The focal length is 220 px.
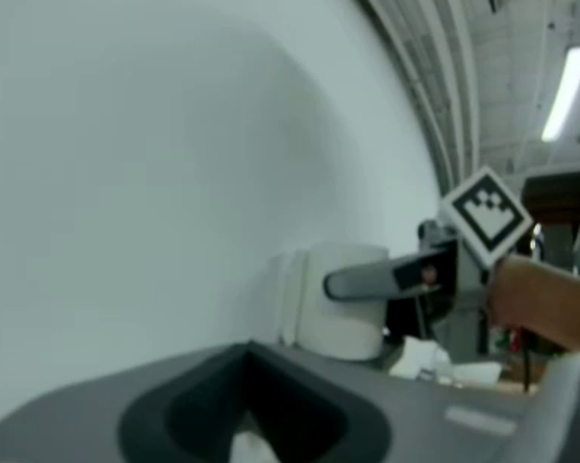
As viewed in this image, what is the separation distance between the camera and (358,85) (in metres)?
0.540

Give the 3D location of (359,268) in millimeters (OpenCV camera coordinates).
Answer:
(57, 29, 183)

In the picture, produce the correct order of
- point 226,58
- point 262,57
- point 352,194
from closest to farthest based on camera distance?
point 226,58, point 262,57, point 352,194

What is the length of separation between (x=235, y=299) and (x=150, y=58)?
21.0cm

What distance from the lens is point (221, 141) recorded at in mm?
181

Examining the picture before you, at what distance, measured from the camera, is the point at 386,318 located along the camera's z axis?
9.68 inches

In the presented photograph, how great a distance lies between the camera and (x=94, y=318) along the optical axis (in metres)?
0.095

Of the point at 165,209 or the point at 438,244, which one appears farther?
the point at 438,244

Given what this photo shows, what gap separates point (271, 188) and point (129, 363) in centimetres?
19.2

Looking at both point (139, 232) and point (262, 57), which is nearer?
point (139, 232)

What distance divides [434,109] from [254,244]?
8.553 ft

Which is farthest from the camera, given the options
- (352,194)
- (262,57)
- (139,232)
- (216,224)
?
(352,194)

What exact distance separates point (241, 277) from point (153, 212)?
0.090 meters

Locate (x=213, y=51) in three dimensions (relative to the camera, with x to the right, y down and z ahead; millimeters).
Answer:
(-68, -180, 179)

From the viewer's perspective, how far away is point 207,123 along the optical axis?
0.169 meters

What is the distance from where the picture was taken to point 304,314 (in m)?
0.201

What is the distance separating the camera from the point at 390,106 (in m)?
0.884

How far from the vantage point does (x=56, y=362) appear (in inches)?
2.85

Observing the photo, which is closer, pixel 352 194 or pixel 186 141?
pixel 186 141

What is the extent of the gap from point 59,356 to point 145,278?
7.1 centimetres

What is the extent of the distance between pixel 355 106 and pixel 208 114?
42.1 centimetres

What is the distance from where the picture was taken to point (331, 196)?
12.95 inches

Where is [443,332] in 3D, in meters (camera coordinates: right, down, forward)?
(0.136, 0.086, 0.176)
